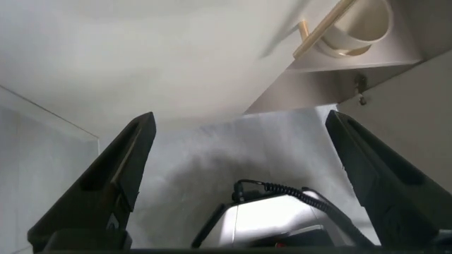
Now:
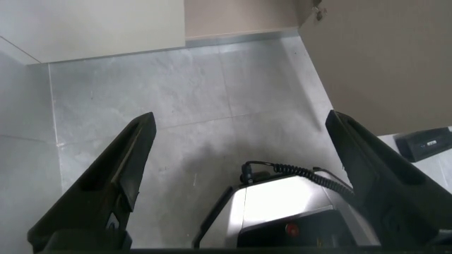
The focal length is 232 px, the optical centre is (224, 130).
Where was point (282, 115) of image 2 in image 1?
[318, 182]
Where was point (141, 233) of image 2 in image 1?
out of view
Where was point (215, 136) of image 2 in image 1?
hidden
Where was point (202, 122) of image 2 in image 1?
hidden
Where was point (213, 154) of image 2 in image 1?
hidden
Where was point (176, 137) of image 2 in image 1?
hidden
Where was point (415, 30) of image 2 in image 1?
out of view
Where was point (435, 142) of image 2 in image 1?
out of view
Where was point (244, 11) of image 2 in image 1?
[290, 89]
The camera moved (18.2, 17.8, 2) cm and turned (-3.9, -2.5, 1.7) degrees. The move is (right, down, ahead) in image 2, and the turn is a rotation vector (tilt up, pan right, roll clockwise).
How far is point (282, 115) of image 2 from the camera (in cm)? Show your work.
In image 1: (318, 182)
Lens distortion: small
Without the rotation = (318, 182) rotated by (3.9, 2.5, -1.7) degrees = (330, 163)
Disparity in x = 330 - 282 = 48 px
Pixels from centre = 330 - 224 = 106 px
Depth = (focal length × move right - pixels from centre × move ahead) / disparity = (232 × 18.2 - 106 × 2) / 48 = (4222.4 - 212) / 48 = 4010.4 / 48 = 83.5 cm
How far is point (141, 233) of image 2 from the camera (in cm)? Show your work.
In image 1: out of view, so can't triangulate
Depth by eye ≈ 69.5 cm
